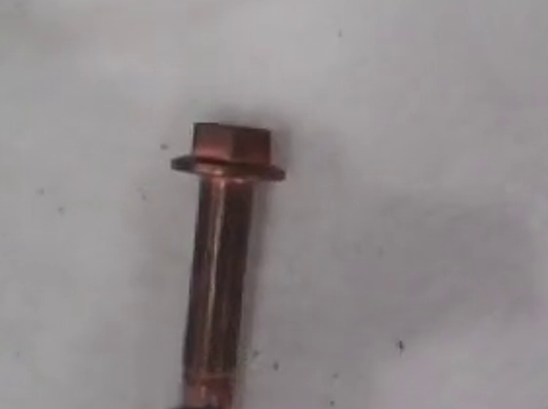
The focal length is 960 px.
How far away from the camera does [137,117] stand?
0.177 meters

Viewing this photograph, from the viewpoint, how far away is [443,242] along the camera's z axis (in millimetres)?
176

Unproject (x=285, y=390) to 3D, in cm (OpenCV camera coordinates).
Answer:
(0.2, 3.4, 17.6)

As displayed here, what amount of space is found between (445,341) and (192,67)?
2.69 inches

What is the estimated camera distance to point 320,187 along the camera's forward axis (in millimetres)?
176

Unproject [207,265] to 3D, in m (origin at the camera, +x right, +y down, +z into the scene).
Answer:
(-0.011, 0.011, 0.168)

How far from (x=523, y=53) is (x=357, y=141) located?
35 mm

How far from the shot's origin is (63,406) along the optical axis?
176 millimetres

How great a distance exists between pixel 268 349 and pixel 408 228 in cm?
3.4

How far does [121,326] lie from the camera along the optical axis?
0.176 m

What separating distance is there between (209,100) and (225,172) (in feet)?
0.065

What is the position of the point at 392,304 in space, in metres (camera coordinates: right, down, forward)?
(0.022, 0.019, 0.176)

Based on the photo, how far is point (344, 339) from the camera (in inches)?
6.93

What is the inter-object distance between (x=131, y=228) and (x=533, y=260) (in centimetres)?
7.4

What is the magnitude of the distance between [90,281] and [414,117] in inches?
2.58

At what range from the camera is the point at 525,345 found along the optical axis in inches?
6.91

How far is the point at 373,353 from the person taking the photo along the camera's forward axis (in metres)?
0.176

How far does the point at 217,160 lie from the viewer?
164 millimetres
